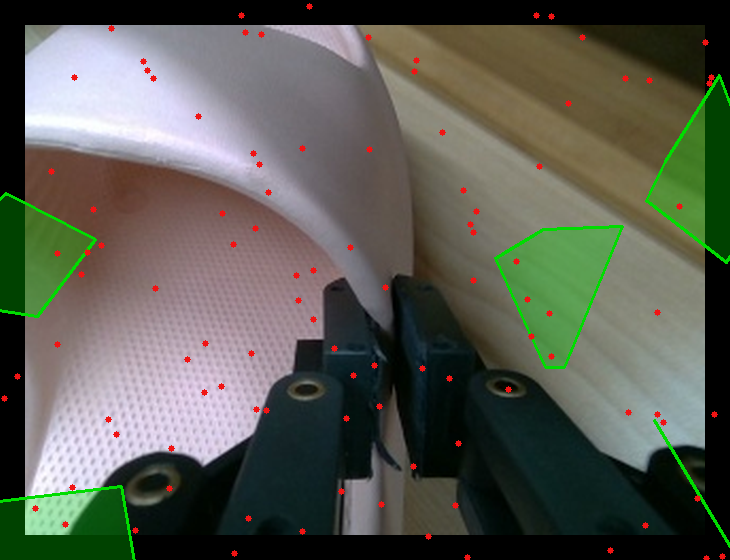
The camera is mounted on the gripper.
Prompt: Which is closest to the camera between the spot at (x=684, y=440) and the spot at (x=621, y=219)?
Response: spot at (x=684, y=440)

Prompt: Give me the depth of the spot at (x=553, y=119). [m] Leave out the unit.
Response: 0.213

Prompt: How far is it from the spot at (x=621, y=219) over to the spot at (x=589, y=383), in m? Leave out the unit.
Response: 0.074

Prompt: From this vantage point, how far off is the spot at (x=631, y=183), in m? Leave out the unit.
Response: 0.197

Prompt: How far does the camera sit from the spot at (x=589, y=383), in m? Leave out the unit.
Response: 0.175

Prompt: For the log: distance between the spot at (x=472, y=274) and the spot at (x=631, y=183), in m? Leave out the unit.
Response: 0.076

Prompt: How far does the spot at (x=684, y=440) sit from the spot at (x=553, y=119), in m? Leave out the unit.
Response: 0.139

